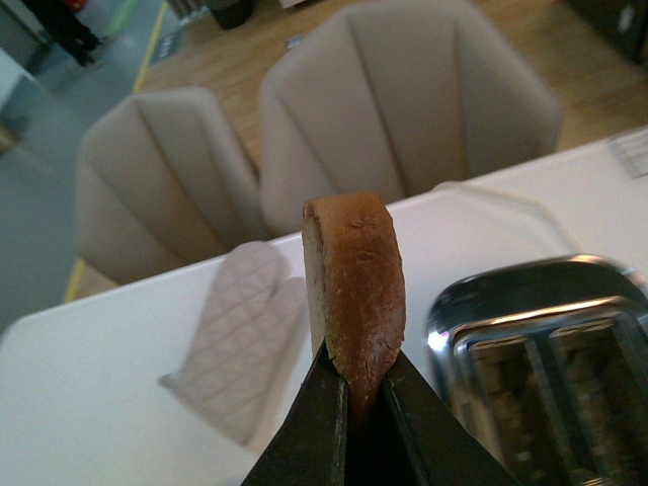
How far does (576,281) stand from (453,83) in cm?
48.5

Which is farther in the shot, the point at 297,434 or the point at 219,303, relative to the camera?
the point at 219,303

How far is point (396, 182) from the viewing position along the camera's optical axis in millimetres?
784

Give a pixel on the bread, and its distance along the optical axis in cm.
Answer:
[353,278], 8.4 cm

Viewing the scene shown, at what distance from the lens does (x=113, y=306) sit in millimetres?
726

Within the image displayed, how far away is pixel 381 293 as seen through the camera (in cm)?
8.4

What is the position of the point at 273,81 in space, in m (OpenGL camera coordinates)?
(-0.082, 0.272, -0.658)

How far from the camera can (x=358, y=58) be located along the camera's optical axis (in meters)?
0.654

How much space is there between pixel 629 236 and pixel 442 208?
22.2cm

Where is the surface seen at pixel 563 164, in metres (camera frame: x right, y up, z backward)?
(0.325, 0.113, -0.543)

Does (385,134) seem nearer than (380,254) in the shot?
No

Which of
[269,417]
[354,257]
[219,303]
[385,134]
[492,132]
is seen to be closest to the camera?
[354,257]

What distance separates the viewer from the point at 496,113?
2.089 feet

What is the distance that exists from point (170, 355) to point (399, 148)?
527 millimetres

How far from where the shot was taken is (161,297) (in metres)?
0.692

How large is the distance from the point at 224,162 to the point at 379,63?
317 millimetres

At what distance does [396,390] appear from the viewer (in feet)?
0.245

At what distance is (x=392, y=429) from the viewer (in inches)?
2.93
